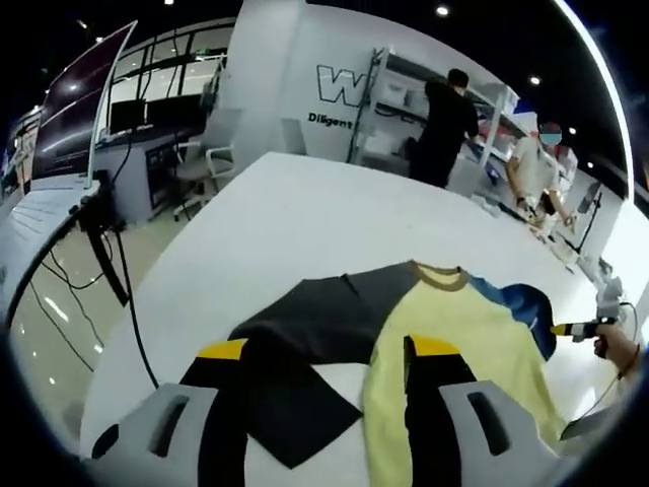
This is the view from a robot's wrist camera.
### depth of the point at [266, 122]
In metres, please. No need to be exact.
1.98 metres.

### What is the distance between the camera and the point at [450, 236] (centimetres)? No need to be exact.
53 centimetres.

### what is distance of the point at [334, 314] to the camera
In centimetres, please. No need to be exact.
25 centimetres.

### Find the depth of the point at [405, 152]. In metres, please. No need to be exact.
2.19 metres.

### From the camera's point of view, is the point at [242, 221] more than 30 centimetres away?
Yes.

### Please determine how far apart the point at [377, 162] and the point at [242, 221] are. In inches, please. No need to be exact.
80 inches.

